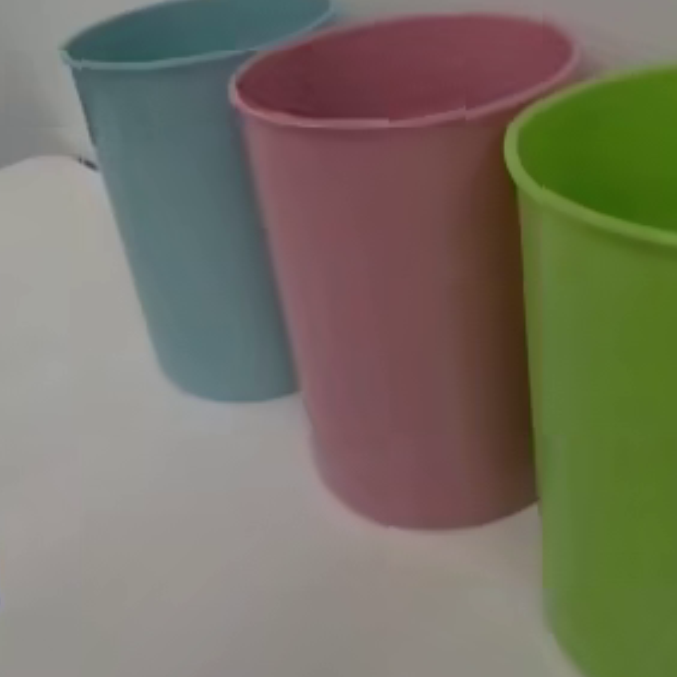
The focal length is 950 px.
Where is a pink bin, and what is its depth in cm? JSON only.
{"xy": [387, 202], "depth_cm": 38.1}
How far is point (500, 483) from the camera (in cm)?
46.4
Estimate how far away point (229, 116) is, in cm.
49.6
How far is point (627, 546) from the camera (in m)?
0.336
